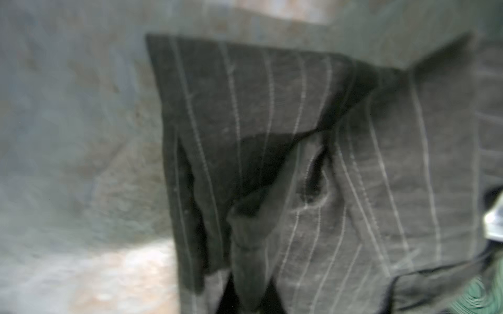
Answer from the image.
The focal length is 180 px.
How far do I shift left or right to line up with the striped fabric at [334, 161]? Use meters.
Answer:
0.034 meters right
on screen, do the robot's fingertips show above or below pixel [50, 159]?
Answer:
below
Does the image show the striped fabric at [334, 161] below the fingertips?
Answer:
no
